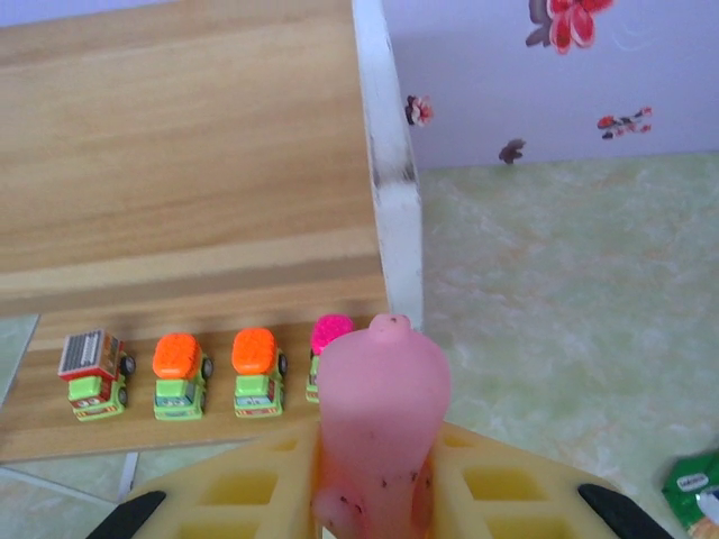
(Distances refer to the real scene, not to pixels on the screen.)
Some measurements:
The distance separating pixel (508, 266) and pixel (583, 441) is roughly 20.2 cm.
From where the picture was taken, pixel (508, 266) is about 51.5 cm away.
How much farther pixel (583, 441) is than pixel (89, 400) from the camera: 12.4 cm.
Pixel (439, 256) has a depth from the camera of 53.4 cm.
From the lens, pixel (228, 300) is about 33.5 cm away.
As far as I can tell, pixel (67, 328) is 33.7 cm from the camera.
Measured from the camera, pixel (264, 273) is 13.5 cm away.
